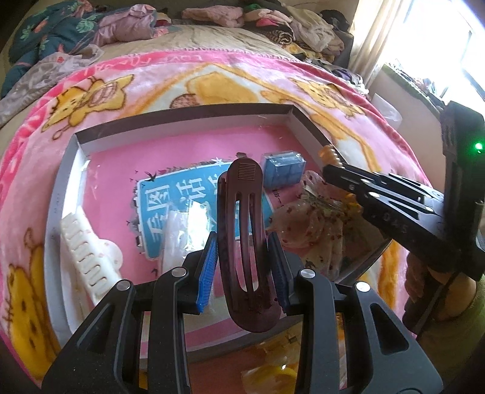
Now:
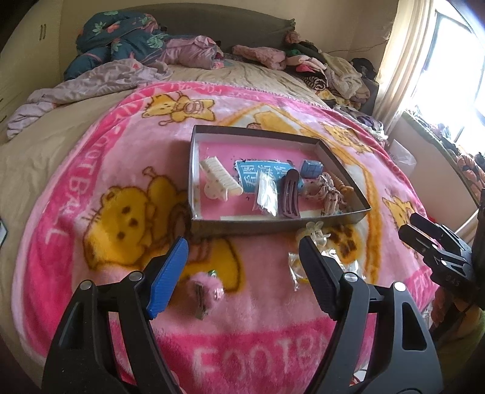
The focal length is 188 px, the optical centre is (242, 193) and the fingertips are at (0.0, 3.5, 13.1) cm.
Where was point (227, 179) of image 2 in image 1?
[93, 265]
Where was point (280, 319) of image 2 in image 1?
out of view
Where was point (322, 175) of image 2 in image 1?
[306, 180]
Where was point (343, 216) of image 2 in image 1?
[358, 271]
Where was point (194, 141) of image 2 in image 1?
[72, 162]
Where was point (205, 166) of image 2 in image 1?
[62, 236]
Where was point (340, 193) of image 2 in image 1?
[344, 213]
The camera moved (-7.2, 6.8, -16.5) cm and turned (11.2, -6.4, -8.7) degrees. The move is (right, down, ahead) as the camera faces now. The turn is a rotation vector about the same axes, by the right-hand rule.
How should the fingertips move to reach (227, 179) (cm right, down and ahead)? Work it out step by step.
Same point in image 1: (93, 265)
Lens distortion: too large to triangulate
Estimated depth ≈ 25.1 cm
Right of the camera = (x - centre x) × depth / focal length = (227 - 242) × 25.1 / 188 = -2.0 cm
Down from the camera = (y - centre y) × depth / focal length = (179 - 193) × 25.1 / 188 = -1.9 cm
From the fingertips = (right, down, depth) - fingertips = (-2.0, -1.9, 25.1) - (0.0, 3.5, 13.1) = (-2.0, -5.4, 12.0) cm
Between the fingers? no
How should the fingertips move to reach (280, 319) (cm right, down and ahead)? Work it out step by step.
Same point in image 1: out of view, so can't triangulate
Estimated depth ≈ 17.9 cm
Right of the camera ≈ 4.5 cm
Down from the camera ≈ 14.6 cm
From the fingertips = (right, down, depth) - fingertips = (4.5, 14.6, 17.9) - (0.0, 3.5, 13.1) = (4.5, 11.1, 4.8) cm
Between the fingers? no
